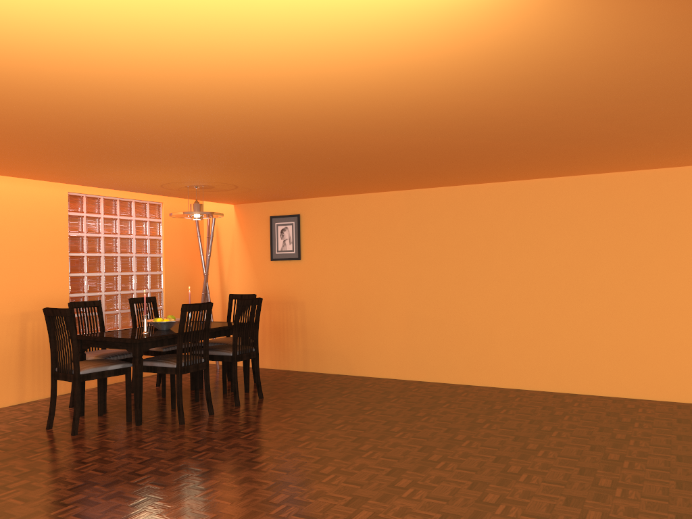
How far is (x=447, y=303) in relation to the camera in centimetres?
522

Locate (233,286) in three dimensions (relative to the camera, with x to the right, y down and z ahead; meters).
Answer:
(-1.20, 0.29, 6.38)

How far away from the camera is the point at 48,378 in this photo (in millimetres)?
4935

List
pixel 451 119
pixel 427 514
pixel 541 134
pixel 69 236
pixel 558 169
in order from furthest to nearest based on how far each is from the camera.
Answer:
pixel 69 236, pixel 558 169, pixel 541 134, pixel 451 119, pixel 427 514

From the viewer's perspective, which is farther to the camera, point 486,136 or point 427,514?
point 486,136

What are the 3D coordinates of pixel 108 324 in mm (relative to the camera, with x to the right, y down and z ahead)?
(-2171, 596, 5477)

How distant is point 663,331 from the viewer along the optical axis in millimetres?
4412

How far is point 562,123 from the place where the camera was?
2.93m

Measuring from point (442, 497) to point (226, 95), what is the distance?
195cm

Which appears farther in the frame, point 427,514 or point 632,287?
point 632,287

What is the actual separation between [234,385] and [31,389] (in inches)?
67.2

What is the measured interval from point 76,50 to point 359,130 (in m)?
1.47

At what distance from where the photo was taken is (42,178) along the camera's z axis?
14.2 ft

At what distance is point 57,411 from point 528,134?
3.78 metres

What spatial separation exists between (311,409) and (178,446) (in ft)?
3.70

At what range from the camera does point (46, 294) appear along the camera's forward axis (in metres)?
4.93

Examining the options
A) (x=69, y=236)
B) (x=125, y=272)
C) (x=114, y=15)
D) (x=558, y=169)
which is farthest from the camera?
(x=125, y=272)

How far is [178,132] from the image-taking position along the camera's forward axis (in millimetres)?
2972

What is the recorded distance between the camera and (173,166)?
3958mm

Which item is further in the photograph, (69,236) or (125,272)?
(125,272)

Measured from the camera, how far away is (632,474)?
9.54 ft

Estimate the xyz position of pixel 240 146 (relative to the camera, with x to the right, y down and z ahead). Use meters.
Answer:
(-0.59, -0.63, 3.36)

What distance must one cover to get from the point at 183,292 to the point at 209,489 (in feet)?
12.2
